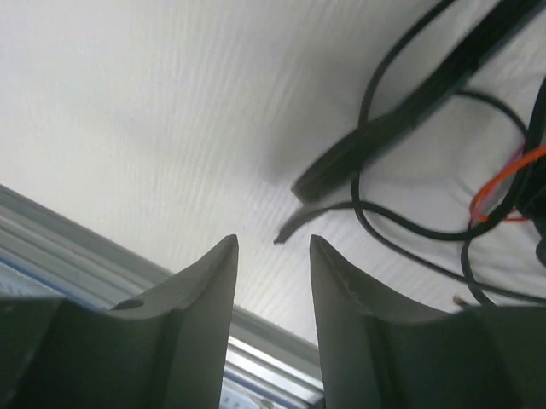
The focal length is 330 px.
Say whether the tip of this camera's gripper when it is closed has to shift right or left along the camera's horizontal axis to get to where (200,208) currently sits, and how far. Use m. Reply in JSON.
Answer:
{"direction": "left", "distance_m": 0.041}

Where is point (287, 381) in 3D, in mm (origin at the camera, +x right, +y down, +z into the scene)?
(9, 145, 265)

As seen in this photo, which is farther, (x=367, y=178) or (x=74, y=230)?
(x=74, y=230)

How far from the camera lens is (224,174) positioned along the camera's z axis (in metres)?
0.168

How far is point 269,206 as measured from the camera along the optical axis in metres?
0.171

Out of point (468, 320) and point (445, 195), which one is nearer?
point (468, 320)

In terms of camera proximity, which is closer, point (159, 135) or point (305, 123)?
point (305, 123)

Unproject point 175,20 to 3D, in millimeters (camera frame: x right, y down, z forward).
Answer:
(-41, -73, 133)

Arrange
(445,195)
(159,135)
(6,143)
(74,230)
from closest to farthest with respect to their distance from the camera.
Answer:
(445,195) < (159,135) < (6,143) < (74,230)

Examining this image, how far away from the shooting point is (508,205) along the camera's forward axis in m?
0.130

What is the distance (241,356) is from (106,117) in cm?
20.3

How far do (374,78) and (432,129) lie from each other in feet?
0.098

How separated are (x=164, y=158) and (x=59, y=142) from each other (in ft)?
0.226

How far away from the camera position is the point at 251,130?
0.151 meters

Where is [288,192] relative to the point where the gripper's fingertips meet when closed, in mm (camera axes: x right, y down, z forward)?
(8, -23, 14)

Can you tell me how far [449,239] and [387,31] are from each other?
9.2cm

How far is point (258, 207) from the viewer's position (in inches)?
6.84

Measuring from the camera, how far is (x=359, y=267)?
0.576ft

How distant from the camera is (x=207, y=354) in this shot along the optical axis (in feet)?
0.280

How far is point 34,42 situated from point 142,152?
6.9 centimetres

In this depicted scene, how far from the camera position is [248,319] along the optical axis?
0.771 feet

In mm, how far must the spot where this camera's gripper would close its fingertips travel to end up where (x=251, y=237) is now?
40

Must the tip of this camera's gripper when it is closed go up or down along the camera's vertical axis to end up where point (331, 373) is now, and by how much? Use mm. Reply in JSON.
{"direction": "down", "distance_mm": 30}

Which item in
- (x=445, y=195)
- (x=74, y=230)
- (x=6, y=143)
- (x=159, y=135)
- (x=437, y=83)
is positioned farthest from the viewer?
(x=74, y=230)

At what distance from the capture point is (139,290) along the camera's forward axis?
25.4cm

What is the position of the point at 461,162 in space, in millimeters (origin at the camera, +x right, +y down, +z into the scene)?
(73, -16, 130)
